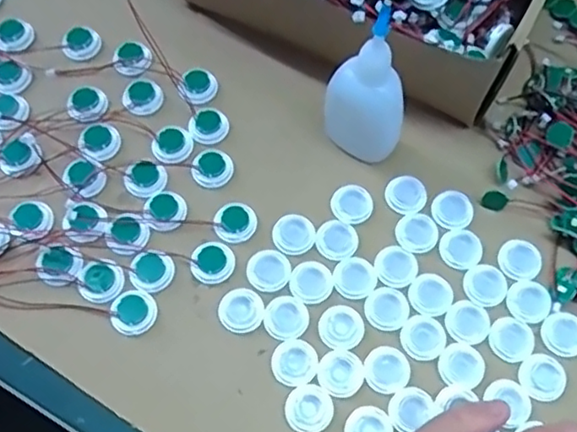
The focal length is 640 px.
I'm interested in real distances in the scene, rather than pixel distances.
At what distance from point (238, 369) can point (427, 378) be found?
0.094 metres

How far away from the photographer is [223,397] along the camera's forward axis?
0.314m

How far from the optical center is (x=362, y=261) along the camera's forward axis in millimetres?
340

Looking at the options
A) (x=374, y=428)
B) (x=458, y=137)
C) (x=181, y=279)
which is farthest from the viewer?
(x=458, y=137)

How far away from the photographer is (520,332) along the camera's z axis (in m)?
0.323

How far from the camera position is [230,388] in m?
0.315

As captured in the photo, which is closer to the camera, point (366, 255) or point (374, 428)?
point (374, 428)

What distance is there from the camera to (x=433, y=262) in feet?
1.116

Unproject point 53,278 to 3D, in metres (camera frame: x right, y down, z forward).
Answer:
(-0.120, 0.032, 0.329)

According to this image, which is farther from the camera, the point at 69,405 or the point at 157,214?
the point at 157,214

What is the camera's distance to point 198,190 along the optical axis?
13.95 inches

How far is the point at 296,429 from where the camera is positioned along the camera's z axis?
305 millimetres

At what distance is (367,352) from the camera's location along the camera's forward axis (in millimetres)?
321

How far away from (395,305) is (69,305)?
167 millimetres

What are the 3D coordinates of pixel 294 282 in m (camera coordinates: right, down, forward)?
(0.003, 0.035, 0.335)

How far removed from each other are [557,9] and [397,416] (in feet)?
0.912

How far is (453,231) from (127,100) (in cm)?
19.9

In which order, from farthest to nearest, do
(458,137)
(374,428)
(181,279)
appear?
1. (458,137)
2. (181,279)
3. (374,428)

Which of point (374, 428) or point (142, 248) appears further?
point (142, 248)

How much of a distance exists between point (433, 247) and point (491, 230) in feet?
0.113

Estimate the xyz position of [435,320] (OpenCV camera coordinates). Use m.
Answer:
(0.076, 0.054, 0.327)

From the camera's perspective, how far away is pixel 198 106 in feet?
1.220
